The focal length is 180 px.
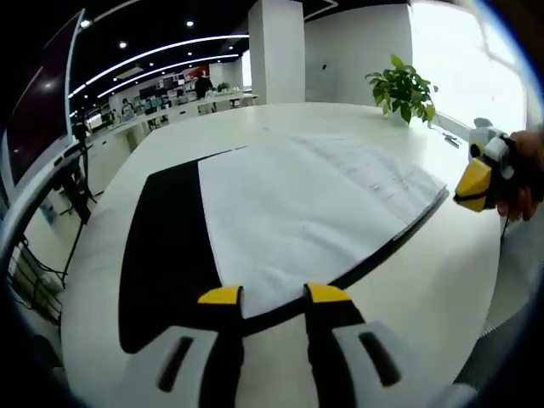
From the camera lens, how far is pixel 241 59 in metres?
4.879

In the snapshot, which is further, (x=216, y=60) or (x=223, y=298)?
(x=216, y=60)

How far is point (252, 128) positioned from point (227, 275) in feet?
1.465

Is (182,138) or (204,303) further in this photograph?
(182,138)

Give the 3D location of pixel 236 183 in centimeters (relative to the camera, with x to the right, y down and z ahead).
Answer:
(-5.1, -2.9, 23.9)

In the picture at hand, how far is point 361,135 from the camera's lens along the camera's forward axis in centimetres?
42.5

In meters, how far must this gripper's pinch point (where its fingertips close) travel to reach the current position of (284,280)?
0.012

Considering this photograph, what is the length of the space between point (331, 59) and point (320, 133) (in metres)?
3.255

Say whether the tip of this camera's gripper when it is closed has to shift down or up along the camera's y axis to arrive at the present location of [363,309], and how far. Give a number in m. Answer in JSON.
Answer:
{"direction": "down", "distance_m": 0.020}

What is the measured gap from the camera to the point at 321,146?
0.317 metres

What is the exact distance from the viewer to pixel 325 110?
0.765 meters

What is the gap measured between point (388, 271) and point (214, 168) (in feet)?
0.919

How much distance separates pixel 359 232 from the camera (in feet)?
0.507

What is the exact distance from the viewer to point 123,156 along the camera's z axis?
1.713 meters

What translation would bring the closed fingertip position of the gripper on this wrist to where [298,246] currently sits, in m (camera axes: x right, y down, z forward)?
(0.018, -0.022, 0.035)

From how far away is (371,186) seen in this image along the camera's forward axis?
0.208m

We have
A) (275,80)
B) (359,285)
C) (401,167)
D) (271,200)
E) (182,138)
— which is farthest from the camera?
(275,80)

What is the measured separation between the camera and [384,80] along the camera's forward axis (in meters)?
0.610

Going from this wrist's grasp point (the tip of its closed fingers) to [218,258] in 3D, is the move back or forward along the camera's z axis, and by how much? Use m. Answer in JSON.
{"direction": "forward", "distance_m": 0.029}

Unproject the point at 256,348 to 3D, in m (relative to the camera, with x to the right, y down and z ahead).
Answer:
(-0.012, 0.095, 0.089)

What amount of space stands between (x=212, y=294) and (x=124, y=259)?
0.458ft

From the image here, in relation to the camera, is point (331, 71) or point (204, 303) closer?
point (204, 303)

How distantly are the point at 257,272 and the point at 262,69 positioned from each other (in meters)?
2.982

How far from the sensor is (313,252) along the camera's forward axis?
5.67 inches

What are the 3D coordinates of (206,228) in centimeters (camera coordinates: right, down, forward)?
(-7.0, 2.5, 17.7)

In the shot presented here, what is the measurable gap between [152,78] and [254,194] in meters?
7.259

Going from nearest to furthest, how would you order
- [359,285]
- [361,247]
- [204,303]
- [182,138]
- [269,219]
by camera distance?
[204,303]
[359,285]
[361,247]
[269,219]
[182,138]
